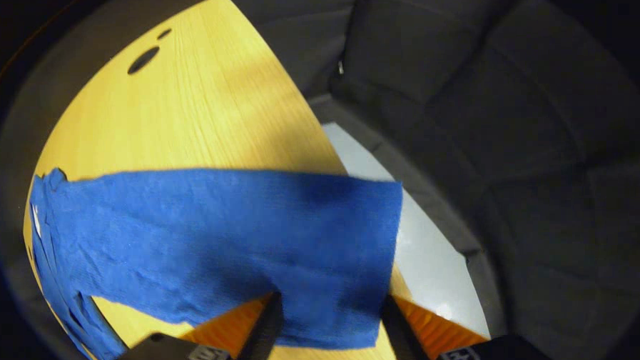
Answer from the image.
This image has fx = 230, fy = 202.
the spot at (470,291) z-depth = 32 inches.
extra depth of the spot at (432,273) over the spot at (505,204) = 13 inches.
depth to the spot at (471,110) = 18 inches.
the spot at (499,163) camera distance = 19 inches.
